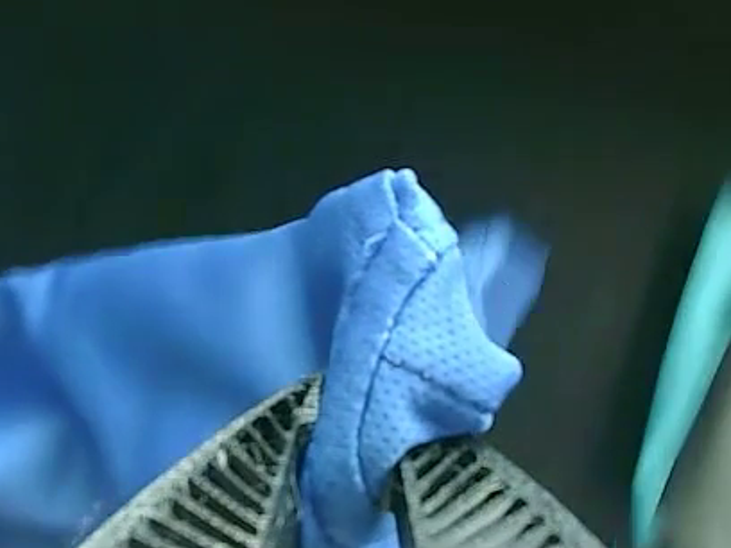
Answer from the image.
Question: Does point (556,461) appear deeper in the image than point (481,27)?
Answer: nope

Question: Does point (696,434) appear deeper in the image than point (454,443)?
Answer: yep

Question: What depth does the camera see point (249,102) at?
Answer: It's roughly 379 millimetres from the lens.

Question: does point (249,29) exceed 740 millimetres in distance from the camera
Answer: nope

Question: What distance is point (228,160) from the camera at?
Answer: Around 370 millimetres.

